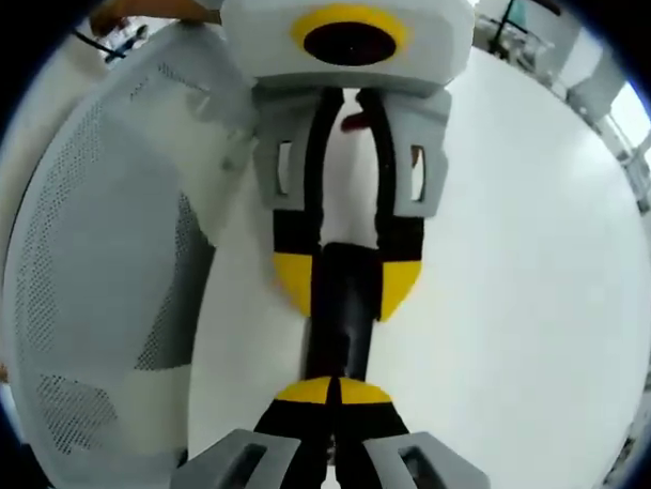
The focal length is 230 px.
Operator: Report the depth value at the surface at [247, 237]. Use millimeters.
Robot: 170 millimeters
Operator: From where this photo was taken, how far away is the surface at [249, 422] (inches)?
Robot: 4.9 inches
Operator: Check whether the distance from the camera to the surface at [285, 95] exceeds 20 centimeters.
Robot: no
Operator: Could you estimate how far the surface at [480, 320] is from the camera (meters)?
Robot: 0.137 meters
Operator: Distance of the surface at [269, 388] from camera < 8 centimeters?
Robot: no
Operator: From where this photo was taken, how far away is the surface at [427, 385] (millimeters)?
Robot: 126 millimeters
